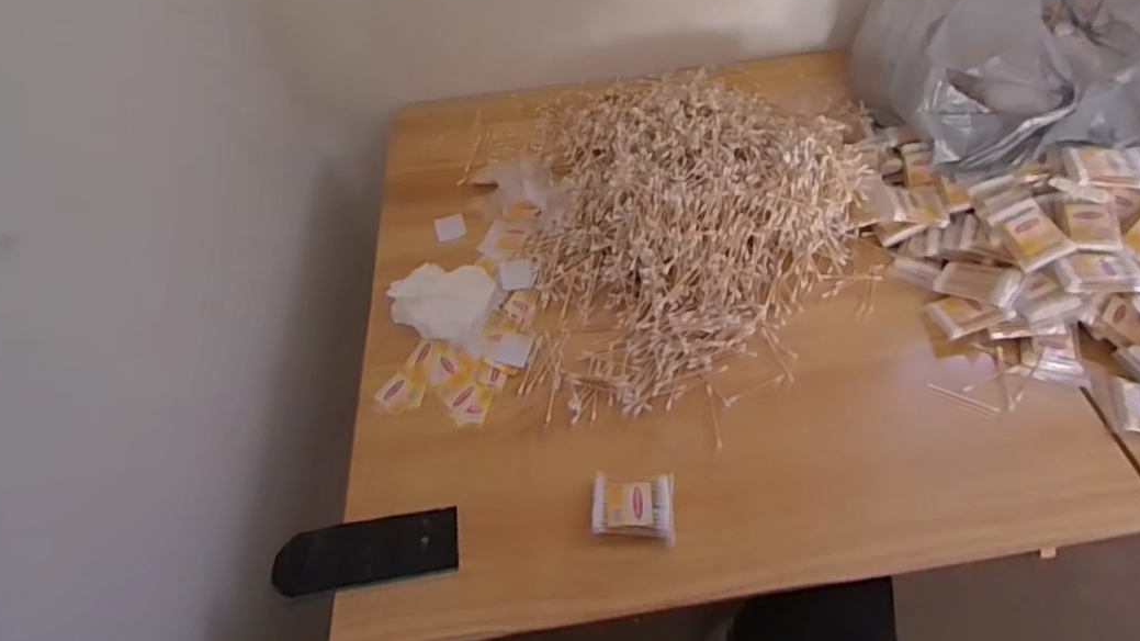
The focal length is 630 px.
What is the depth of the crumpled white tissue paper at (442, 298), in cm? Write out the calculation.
Endpoints: (386, 292), (497, 291)
Physical size ≈ 13.5 cm
Size in pixels = sqrt((497 - 386)^2 + (292 - 291)^2) = 111 px
Depth = focal length * physical size / size in pixels = 630 * 13.5 / 111 = 76.6 cm
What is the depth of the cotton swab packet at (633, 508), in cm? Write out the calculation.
Endpoints: (591, 508), (674, 508)
Physical size ≈ 8.1 cm
Size in pixels = 674 - 591 = 83 px
Depth = focal length * physical size / size in pixels = 630 * 8.1 / 83 = 61.5 cm
